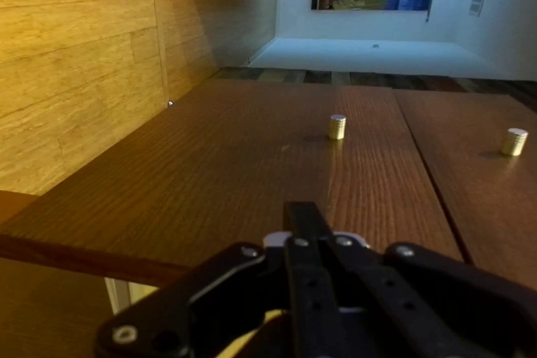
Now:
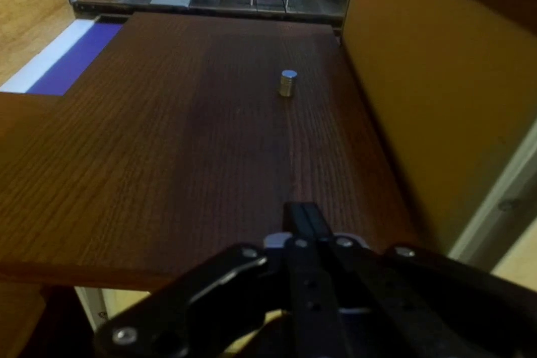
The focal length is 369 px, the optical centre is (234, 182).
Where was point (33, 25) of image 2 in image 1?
[136, 127]
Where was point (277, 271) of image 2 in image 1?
on the gripper
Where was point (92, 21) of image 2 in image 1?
hidden
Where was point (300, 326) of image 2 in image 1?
on the gripper
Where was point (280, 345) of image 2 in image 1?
on the gripper
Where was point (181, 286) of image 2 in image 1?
on the gripper
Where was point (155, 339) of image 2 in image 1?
on the gripper
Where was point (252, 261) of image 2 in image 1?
on the gripper
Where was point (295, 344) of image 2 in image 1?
on the gripper
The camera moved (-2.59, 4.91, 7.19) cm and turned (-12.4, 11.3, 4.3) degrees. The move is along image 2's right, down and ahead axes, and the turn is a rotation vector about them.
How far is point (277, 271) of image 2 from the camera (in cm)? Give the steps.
In image 1: it moves with the camera, so can't triangulate
Estimated depth ~ 12.2 cm
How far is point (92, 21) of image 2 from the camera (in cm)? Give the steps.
In image 1: hidden, so can't triangulate
Estimated depth ~ 179.6 cm
